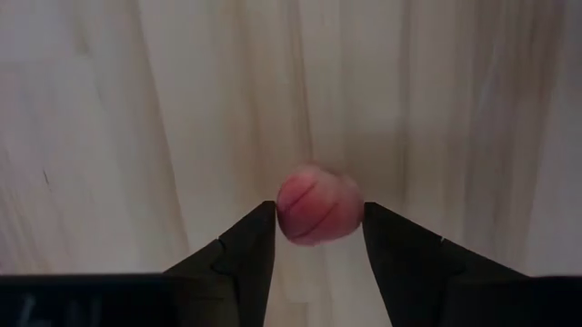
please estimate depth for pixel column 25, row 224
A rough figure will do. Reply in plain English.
From where the picture was taken, pixel column 25, row 224 is about 13 cm away.
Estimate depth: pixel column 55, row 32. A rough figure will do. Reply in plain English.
The picture puts pixel column 55, row 32 at a depth of 11 cm.
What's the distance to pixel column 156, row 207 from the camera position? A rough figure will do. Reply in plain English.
Pixel column 156, row 207 lies at roughly 12 cm from the camera.
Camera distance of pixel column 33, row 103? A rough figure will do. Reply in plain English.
Seen from the camera, pixel column 33, row 103 lies at a depth of 11 cm.
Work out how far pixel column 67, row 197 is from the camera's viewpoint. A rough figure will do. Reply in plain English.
From the viewpoint of this photo, pixel column 67, row 197 is 12 cm away.
